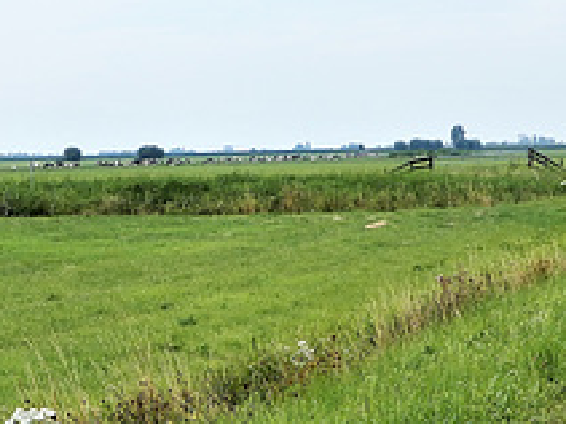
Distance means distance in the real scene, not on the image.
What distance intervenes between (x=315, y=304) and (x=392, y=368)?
9767 millimetres

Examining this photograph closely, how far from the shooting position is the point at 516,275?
1722 centimetres

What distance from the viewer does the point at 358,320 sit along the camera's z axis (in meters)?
14.8

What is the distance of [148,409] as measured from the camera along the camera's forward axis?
8866mm

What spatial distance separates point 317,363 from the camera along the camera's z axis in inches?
423

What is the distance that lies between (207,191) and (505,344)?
132 feet

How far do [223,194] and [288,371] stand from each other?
39.8 m

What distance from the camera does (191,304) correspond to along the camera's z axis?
19.9 metres

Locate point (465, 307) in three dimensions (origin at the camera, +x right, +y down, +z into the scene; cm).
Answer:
(221, 118, 1463)

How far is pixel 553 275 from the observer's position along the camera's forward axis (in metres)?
16.9

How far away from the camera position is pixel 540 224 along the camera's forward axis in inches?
1408

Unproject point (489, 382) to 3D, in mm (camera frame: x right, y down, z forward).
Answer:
(1514, 1270, 8803)

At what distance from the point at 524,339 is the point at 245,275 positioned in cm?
1426

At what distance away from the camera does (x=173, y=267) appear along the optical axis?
1056 inches

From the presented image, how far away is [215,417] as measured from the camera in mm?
8887

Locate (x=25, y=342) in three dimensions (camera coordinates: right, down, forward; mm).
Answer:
(-3640, 1833, 16040)

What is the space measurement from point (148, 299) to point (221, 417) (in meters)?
12.1
